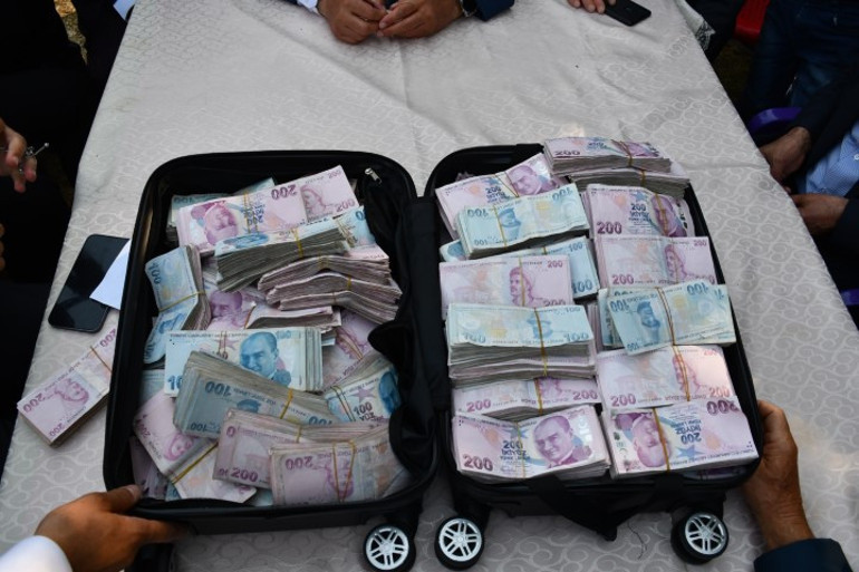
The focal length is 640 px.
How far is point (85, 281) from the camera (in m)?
0.878
